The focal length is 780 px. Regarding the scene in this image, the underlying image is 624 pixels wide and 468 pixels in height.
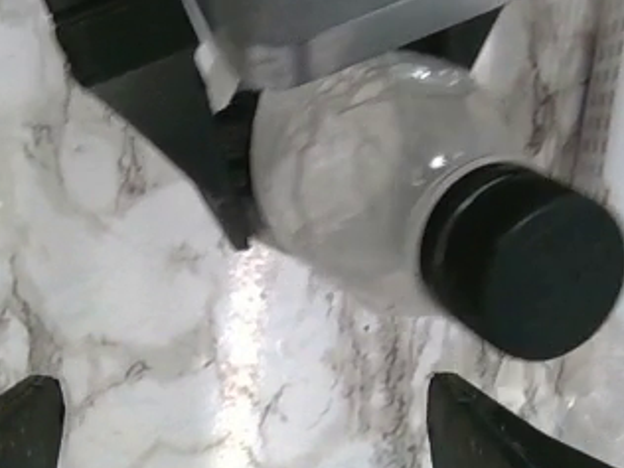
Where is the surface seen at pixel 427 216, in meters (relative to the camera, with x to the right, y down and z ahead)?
(0.020, -0.003, 0.138)

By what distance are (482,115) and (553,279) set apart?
51mm

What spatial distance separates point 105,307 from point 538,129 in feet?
0.752

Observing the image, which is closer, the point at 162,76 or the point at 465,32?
the point at 162,76

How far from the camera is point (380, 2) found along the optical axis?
8.0 centimetres

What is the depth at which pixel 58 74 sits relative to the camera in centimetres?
34.8

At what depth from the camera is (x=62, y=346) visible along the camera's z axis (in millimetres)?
366

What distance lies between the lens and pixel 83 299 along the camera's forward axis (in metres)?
0.364

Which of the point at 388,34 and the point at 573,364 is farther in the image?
the point at 573,364

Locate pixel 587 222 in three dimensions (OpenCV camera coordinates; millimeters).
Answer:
(42, -2, 121)

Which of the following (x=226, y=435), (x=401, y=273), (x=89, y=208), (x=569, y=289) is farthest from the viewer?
(x=226, y=435)

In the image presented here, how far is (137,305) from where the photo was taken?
369mm

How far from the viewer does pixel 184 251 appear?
370mm

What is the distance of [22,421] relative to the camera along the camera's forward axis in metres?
0.122

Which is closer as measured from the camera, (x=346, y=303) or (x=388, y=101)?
(x=388, y=101)

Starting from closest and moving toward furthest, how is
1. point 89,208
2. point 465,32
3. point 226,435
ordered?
point 465,32, point 89,208, point 226,435

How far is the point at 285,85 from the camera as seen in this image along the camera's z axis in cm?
8.8

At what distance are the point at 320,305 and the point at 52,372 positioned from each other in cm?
13.5

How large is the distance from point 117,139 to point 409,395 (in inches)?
7.69

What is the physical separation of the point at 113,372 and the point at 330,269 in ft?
0.775

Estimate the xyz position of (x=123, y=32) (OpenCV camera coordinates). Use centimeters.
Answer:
(-3.0, -3.2, 12.5)

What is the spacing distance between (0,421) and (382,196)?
0.080 m

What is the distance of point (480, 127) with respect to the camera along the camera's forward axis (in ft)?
0.523
